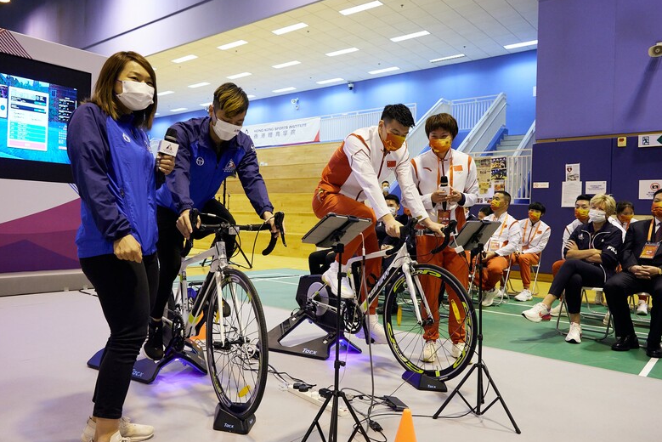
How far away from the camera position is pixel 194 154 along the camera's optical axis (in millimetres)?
2728

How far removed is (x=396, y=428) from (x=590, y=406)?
1181mm

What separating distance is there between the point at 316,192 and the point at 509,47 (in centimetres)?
1422

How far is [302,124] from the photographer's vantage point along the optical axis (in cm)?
1650

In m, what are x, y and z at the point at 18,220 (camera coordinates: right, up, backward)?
(-3.70, 0.01, -5.72)

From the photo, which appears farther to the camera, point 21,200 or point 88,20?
point 88,20

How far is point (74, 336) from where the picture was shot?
3842 millimetres

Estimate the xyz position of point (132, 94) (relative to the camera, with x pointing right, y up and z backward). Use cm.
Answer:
(-79, 50, -192)

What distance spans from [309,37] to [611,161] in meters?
9.17

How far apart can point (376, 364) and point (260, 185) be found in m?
1.53

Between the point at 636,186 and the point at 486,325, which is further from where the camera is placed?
the point at 636,186

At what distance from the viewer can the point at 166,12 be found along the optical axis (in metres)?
14.0

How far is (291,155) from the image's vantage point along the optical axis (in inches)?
554

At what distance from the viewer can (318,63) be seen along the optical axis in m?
16.9

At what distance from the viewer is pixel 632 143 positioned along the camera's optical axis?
7.32 m

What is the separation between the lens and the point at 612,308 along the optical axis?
4.15 m

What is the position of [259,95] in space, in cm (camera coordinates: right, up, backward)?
(-321, 564, -2193)

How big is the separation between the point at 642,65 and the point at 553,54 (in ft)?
4.14

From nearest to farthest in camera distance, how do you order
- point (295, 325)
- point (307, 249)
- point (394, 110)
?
point (394, 110)
point (295, 325)
point (307, 249)

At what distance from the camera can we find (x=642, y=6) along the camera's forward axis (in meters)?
7.27

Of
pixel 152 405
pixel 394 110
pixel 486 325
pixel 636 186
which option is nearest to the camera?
pixel 152 405

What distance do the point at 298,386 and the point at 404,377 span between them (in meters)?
0.75

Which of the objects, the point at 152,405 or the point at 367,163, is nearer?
the point at 152,405
